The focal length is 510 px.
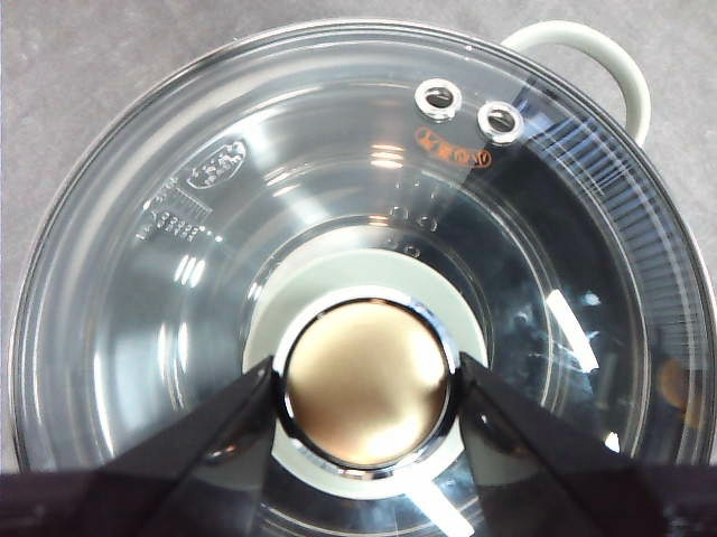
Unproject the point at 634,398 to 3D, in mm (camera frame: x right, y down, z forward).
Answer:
(87, 42, 167)

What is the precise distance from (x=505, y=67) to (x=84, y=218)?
139 mm

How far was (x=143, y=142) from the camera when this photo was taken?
0.152 meters

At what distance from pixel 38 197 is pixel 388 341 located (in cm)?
30.8

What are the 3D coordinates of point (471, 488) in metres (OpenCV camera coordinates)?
(0.030, 0.063, 0.147)

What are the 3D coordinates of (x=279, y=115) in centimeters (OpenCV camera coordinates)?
(-2.8, -4.9, 16.4)

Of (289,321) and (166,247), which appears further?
(166,247)

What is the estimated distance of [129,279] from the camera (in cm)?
15.6

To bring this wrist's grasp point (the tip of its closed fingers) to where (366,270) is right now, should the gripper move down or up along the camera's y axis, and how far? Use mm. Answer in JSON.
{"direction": "up", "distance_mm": 27}

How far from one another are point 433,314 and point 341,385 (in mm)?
26

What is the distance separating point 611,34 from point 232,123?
288mm

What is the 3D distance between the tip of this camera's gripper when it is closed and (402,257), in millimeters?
31

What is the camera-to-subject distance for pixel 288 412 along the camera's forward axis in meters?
0.114

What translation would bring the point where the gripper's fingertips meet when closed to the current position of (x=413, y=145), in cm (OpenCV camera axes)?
(1.6, -6.8, 3.9)

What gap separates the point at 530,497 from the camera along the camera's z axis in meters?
0.083

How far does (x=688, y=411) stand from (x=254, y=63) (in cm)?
17.4

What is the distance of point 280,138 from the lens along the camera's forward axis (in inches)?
6.54

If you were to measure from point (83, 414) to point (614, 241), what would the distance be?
173mm

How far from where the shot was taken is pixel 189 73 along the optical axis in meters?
0.154

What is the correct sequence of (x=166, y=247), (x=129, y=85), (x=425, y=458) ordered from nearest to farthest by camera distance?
(x=425, y=458), (x=166, y=247), (x=129, y=85)

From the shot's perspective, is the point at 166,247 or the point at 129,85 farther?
the point at 129,85

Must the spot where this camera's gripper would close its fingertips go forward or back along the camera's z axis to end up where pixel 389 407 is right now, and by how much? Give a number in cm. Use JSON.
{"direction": "back", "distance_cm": 2.0}

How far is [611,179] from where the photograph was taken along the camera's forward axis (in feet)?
0.554

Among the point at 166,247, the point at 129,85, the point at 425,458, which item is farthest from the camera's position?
the point at 129,85

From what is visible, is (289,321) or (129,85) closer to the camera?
(289,321)

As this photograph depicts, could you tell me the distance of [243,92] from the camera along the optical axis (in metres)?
0.159

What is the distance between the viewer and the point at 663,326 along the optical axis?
0.165m
